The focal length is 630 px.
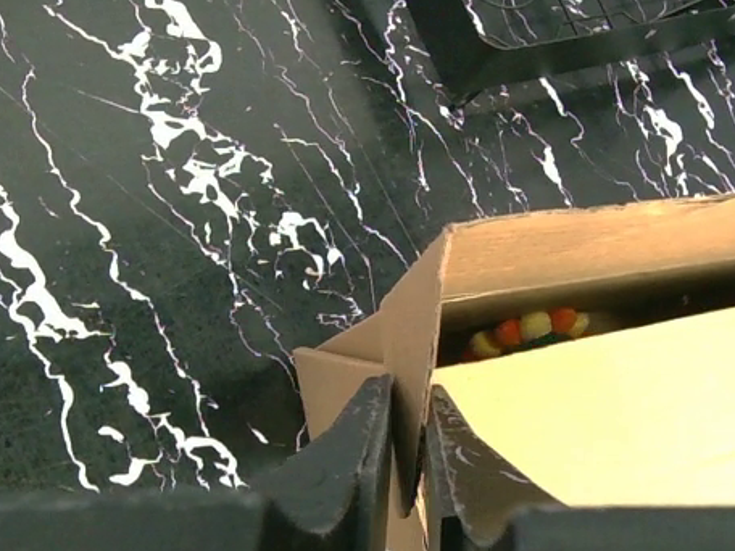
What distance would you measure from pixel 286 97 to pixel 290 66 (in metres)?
0.021

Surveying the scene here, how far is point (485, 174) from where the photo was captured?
41.5 cm

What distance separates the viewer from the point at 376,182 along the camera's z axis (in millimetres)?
387

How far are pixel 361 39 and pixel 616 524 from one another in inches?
16.29

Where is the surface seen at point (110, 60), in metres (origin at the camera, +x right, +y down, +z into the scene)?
(-0.138, -0.116, 0.356)

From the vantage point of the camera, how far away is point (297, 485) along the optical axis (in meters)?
0.081

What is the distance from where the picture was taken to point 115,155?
342 mm

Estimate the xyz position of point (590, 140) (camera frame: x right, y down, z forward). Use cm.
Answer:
(16.4, -9.8, 45.4)

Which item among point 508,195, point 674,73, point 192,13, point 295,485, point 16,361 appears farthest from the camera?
point 674,73

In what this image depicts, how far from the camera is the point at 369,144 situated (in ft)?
1.290

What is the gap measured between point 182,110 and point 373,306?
151mm

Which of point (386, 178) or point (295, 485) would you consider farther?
point (386, 178)

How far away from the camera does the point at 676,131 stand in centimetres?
48.7

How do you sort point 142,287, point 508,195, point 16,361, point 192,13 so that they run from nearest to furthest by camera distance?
point 16,361 → point 142,287 → point 192,13 → point 508,195

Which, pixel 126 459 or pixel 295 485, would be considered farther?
pixel 126 459

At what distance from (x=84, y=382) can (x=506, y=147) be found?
0.963 ft

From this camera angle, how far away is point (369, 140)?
394 mm

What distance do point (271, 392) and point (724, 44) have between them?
0.497m

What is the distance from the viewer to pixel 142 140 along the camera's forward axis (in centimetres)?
34.9

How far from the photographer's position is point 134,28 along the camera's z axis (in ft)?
1.201

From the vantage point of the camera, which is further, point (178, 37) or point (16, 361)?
point (178, 37)

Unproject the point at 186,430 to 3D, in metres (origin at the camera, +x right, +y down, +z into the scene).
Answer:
(-0.089, 0.077, 0.312)

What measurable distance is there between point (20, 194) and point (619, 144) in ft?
1.278
